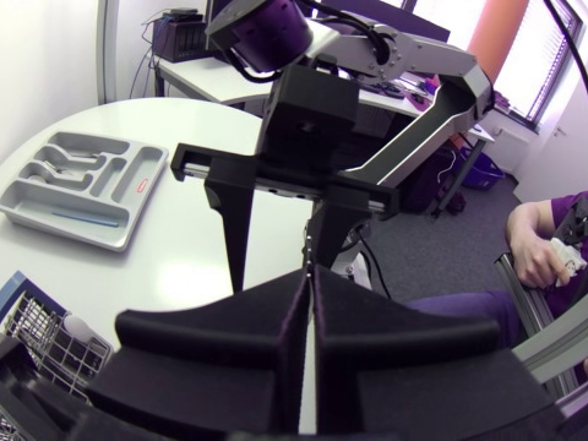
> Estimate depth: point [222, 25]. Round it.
14 cm.
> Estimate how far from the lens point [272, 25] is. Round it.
14 cm.
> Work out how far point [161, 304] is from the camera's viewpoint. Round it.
37 cm.
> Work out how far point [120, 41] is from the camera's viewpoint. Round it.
97 cm.
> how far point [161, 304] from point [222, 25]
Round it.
38 cm.
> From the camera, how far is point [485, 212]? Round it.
209 cm.
